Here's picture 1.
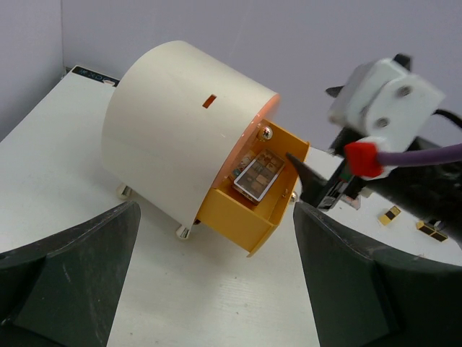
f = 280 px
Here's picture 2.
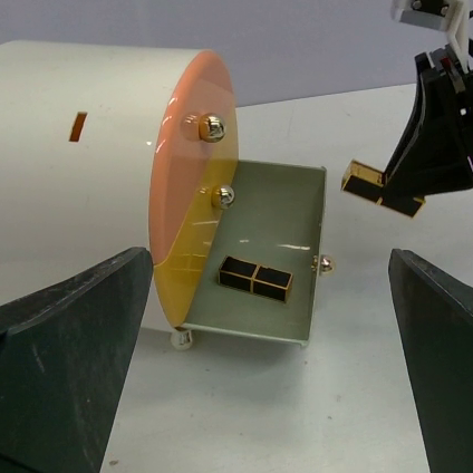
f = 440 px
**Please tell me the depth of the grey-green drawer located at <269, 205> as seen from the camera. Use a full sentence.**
The scene depth at the grey-green drawer located at <269, 205> is 489 millimetres.

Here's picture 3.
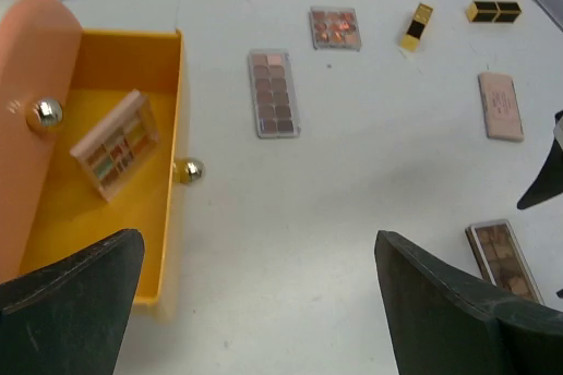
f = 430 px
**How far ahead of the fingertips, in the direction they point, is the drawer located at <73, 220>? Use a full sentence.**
Depth-wise, along the approach, the drawer located at <73, 220> lies in front of the fingers by 118 millimetres.

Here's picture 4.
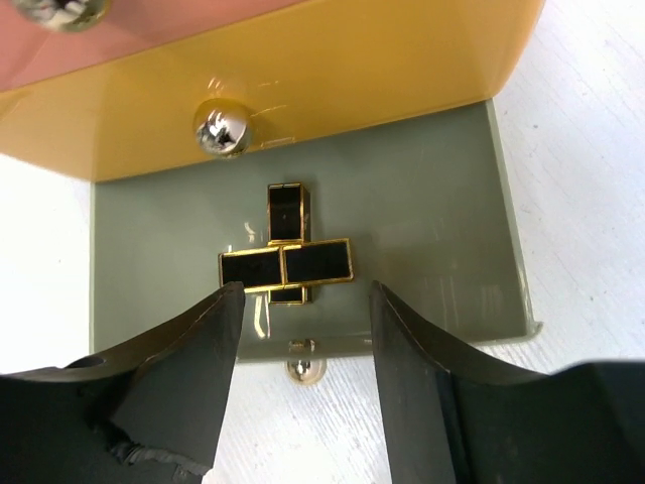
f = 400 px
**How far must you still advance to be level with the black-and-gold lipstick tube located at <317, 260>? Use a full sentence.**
Along the tool axis, the black-and-gold lipstick tube located at <317, 260> sits beyond the tool tip by 46 millimetres.

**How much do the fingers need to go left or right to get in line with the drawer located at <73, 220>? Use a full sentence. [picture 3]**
I need to move sideways to line up with the drawer located at <73, 220>, and the move is 157 millimetres left.

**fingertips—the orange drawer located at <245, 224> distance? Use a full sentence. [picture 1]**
Measured at the fingertips, my distance to the orange drawer located at <245, 224> is 211 millimetres.

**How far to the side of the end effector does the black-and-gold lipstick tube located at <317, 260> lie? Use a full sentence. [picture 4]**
The side offset from the fingertips to the black-and-gold lipstick tube located at <317, 260> works out to 3 millimetres right.

